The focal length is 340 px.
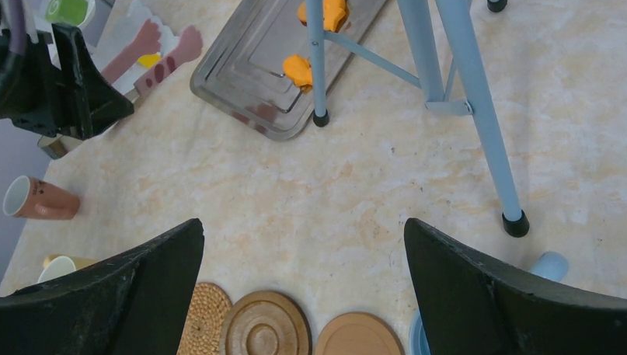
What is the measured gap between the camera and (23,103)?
0.274 meters

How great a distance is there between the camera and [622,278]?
26.1cm

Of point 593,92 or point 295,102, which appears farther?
point 295,102

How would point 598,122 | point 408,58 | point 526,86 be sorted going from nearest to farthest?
point 598,122 → point 526,86 → point 408,58

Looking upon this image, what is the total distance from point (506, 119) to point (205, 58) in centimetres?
46.9

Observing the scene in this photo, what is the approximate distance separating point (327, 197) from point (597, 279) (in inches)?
10.02

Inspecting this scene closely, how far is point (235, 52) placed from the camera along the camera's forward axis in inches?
21.59

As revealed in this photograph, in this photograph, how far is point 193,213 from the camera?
0.479m

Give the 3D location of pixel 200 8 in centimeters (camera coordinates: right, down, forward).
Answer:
(-21.5, -32.2, 63.8)

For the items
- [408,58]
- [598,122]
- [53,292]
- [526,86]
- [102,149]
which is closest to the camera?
[53,292]

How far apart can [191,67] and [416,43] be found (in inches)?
17.91

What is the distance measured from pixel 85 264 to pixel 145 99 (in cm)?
33.1

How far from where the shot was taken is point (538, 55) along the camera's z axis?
34.2 cm

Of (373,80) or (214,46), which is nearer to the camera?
(373,80)

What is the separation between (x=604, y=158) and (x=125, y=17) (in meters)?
0.874

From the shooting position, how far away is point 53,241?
1.996ft

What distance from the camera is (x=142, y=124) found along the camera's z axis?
1.971ft

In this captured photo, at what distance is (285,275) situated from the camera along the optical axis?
1.267ft

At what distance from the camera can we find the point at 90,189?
0.609 metres

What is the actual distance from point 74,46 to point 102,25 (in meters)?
0.667

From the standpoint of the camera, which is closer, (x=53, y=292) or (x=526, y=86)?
(x=53, y=292)

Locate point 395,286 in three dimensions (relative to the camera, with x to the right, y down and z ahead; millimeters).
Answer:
(81, 108, 331)

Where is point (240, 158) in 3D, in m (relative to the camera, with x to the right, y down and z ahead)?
(-0.103, -0.026, 0.473)
